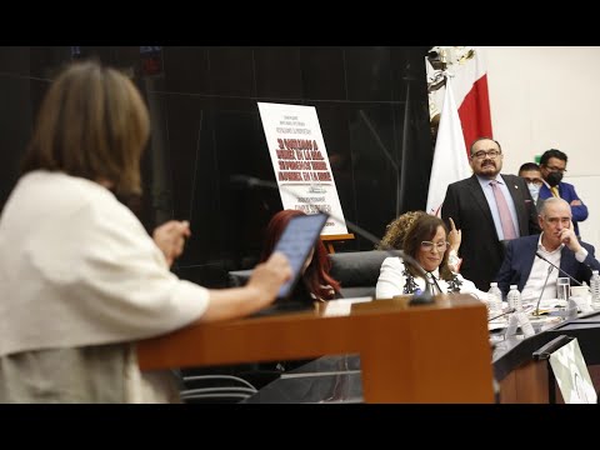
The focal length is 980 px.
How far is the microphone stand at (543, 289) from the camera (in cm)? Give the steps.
Edge pixels: (540, 258), (538, 314)
True size: about 29.9 cm
Size in pixels = sqrt((540 - 538)^2 + (314 - 258)^2) = 56 px
Depth = focal length * true size / size in pixels = 980 * 29.9 / 56 = 523.2 cm
